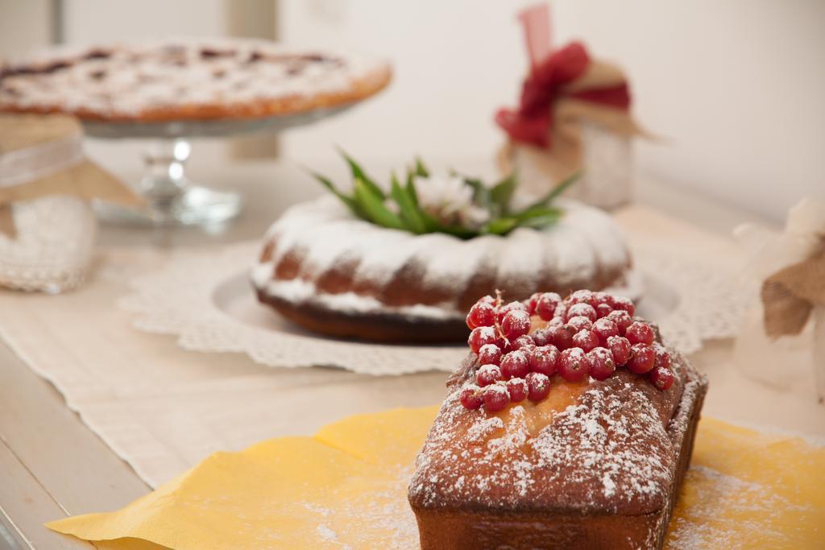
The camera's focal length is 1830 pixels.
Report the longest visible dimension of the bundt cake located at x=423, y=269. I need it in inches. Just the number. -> 9.0
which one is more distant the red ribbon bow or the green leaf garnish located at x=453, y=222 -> red ribbon bow
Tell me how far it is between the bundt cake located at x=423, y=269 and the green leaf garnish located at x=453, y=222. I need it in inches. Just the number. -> 2.2
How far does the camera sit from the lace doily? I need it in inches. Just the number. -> 43.3
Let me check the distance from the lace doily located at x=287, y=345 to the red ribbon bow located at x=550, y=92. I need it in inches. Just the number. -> 15.9
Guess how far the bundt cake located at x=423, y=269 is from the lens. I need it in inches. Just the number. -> 43.3
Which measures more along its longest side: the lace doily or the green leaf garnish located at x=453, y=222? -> lace doily
